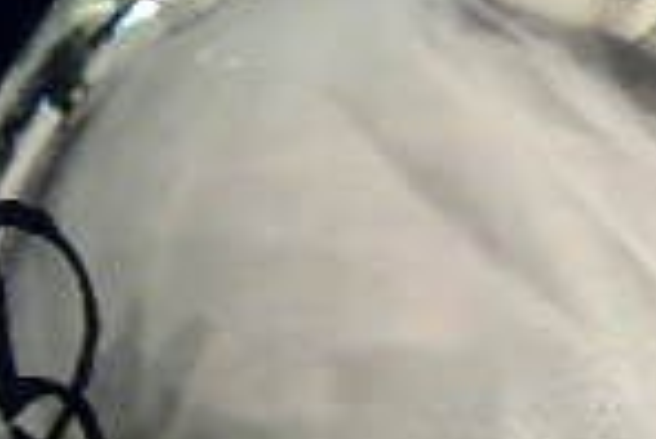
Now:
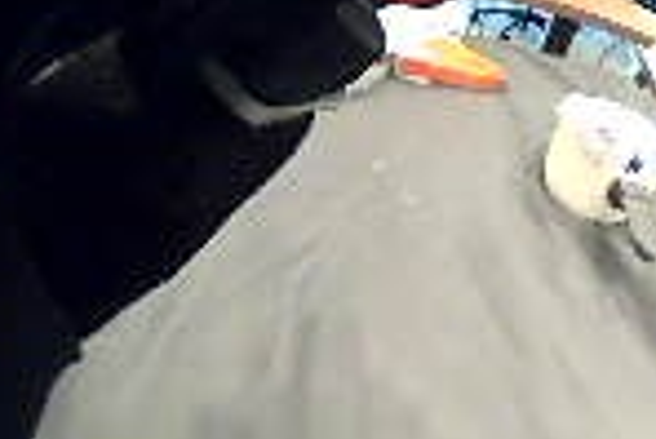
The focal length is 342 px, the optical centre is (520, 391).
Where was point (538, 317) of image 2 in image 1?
[542, 174]
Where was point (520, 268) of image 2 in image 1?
[474, 92]
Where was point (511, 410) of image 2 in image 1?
[532, 434]
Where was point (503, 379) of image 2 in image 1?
[484, 347]
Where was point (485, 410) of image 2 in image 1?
out of view
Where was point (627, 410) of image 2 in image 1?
out of view
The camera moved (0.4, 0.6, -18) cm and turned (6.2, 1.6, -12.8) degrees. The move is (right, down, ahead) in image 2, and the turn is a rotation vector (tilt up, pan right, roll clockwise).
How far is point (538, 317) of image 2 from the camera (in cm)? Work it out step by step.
Same point in image 1: (542, 174)
Lens distortion: too large to triangulate
Depth ≈ 29.0 cm
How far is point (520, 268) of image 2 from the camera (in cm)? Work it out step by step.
Same point in image 1: (474, 92)
Lens distortion: too large to triangulate
Depth ≈ 29.4 cm
